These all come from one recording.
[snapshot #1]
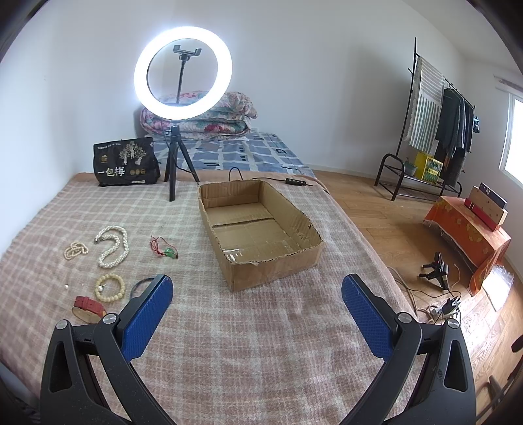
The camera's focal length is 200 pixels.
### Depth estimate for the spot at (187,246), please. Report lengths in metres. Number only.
0.355

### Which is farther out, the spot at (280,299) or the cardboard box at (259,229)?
cardboard box at (259,229)

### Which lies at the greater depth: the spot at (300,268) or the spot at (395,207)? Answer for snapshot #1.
spot at (395,207)

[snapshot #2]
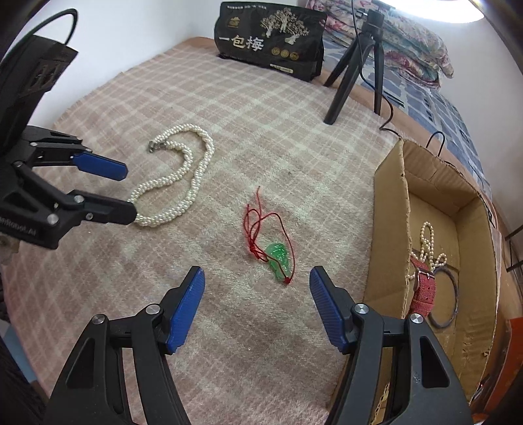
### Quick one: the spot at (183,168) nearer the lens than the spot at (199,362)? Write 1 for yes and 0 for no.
0

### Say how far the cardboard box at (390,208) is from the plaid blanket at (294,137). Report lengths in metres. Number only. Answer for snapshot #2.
0.134

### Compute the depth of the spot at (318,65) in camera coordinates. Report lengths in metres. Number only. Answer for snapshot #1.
1.317

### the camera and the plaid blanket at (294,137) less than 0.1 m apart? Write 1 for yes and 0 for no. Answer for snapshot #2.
0

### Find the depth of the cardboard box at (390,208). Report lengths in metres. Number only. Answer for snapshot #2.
0.137

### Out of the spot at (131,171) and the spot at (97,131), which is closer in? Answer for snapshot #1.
spot at (131,171)

